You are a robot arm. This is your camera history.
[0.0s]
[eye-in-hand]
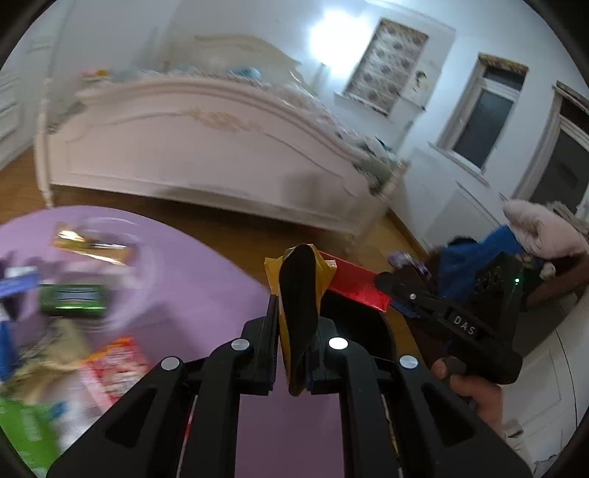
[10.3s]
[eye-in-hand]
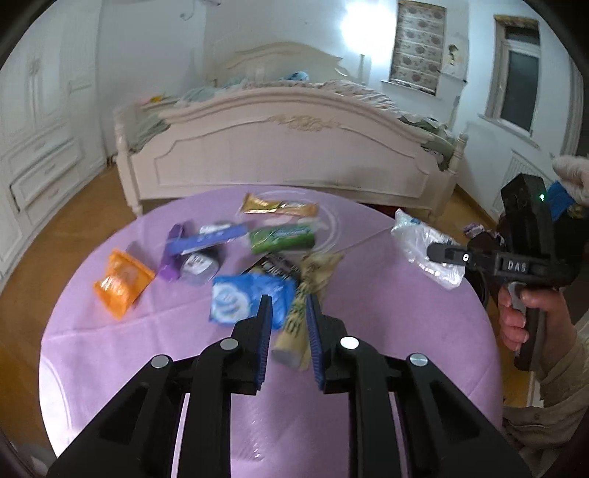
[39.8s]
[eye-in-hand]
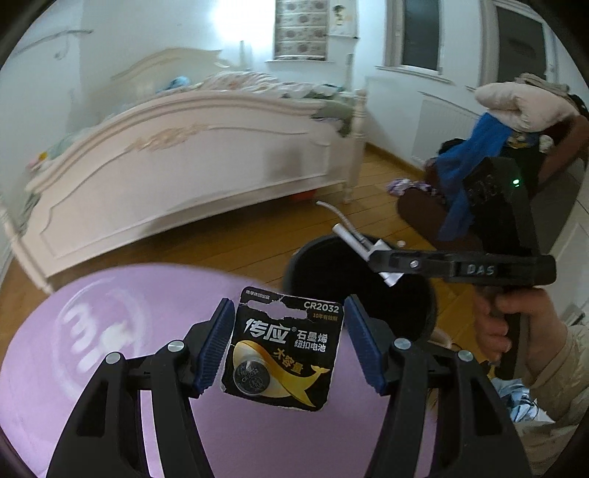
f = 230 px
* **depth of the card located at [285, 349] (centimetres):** 11
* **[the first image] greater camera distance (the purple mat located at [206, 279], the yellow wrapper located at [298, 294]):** purple mat
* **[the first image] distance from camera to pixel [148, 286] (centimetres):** 20
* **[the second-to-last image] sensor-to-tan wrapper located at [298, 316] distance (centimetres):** 17
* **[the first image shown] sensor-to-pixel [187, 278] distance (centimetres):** 22
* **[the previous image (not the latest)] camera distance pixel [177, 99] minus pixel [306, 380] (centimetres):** 163
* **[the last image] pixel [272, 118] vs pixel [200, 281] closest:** pixel [200, 281]
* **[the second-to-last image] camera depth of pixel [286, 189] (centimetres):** 39
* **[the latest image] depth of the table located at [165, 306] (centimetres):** 19
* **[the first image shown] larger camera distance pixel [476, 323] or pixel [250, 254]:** pixel [250, 254]
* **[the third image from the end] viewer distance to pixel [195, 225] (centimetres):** 109
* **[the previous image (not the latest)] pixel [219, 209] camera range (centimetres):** 34
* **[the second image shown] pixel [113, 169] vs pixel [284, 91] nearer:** pixel [284, 91]
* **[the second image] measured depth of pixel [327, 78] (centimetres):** 230
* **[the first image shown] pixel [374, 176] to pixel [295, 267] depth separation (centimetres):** 103
